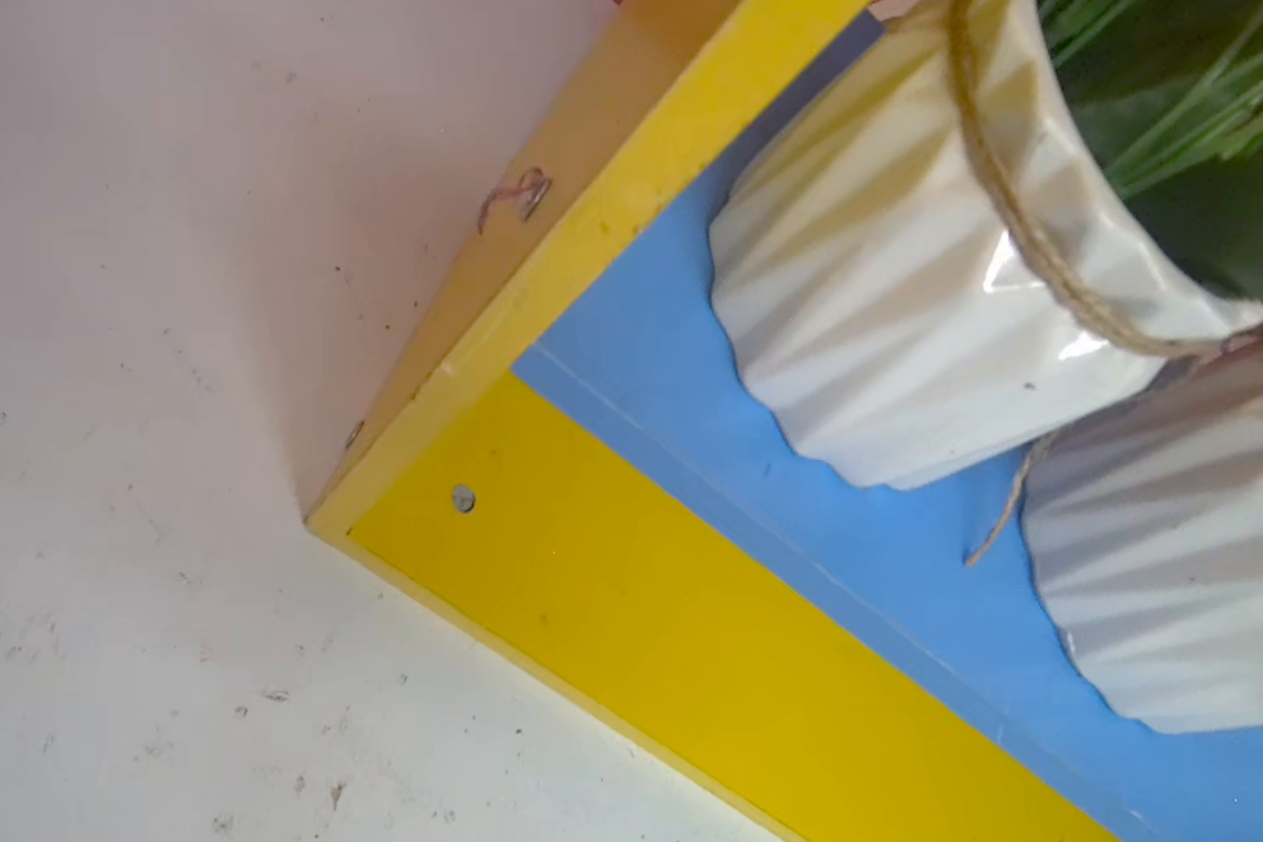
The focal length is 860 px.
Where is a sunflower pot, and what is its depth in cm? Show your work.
Location: (952, 299)
Edge pixels: (841, 77), (1054, 428)
Span in pixels = √((1054 − 841)² + (428 − 77)²) = 411 px
True span ≈ 8.2 cm
Distance = focal length × true span ÷ span in pixels = 860 × 8.2 ÷ 411 = 17.2 cm
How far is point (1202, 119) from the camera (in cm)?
14.3
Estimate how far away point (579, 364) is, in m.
0.182
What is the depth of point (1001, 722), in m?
0.224
